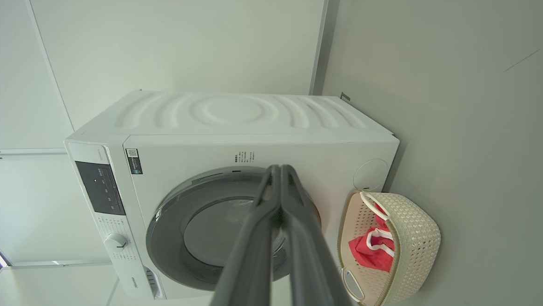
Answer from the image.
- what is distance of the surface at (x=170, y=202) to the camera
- Approx. 542 millimeters.
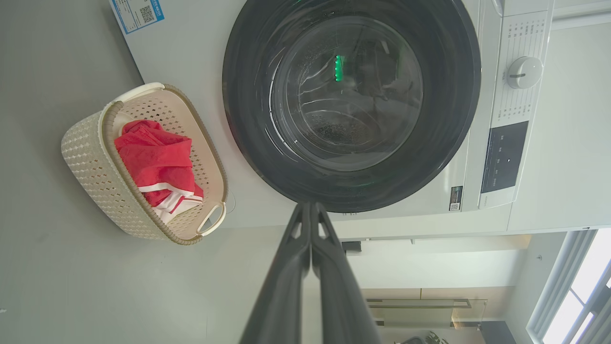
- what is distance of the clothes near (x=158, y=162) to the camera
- Approx. 419 millimeters.
